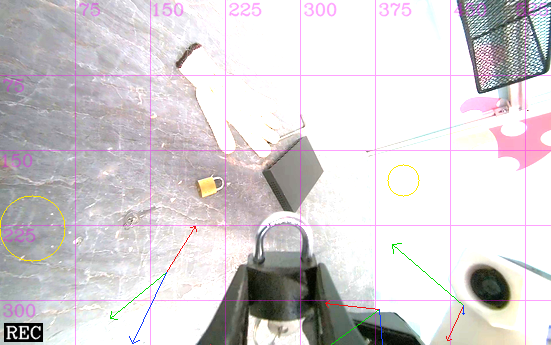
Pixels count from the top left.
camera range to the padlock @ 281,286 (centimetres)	7.8
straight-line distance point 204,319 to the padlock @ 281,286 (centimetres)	25.5
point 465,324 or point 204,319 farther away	point 204,319
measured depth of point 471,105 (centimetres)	60.3
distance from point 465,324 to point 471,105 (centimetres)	73.6
